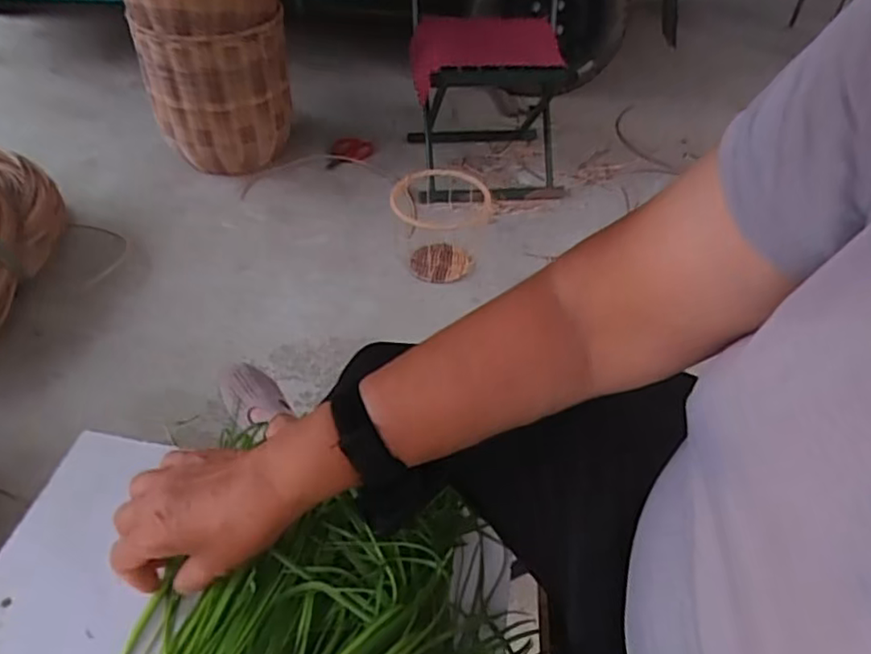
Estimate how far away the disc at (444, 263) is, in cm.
141.9
